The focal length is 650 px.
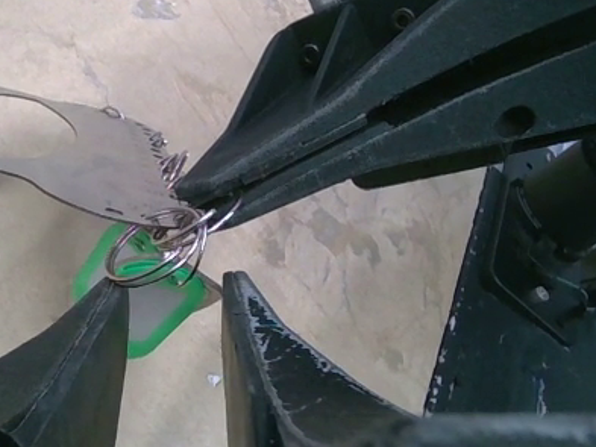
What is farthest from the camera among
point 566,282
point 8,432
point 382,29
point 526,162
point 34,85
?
point 526,162

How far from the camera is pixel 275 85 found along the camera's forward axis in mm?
183

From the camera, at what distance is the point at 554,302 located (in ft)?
1.433

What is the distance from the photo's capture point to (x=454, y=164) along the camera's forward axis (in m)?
0.195

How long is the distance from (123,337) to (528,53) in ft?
0.377

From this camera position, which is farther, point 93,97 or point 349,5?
point 93,97

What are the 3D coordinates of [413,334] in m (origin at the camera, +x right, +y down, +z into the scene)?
(0.059, 0.058, 0.359)

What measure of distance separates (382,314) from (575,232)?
0.178 metres

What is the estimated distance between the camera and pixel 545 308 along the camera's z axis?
42.8 cm

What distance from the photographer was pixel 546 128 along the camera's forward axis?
6.49 inches

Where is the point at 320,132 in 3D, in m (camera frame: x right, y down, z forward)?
(0.005, -0.021, 0.151)

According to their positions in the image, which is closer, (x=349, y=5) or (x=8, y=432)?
(x=8, y=432)

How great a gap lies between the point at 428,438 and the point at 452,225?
1.364 feet

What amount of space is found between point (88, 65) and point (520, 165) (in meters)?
0.338

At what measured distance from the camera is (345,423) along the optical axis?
2.80 inches

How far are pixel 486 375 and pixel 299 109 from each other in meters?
0.258

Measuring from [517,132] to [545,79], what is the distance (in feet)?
0.046

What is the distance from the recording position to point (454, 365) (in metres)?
0.361

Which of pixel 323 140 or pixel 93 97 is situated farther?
pixel 93 97

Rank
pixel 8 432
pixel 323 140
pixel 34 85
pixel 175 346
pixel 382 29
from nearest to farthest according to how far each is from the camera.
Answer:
pixel 8 432 < pixel 323 140 < pixel 382 29 < pixel 175 346 < pixel 34 85

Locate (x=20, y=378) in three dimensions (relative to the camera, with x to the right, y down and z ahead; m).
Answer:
(-0.036, 0.020, 0.082)

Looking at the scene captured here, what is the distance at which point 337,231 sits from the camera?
14.47 inches

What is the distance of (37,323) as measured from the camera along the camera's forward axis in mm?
234
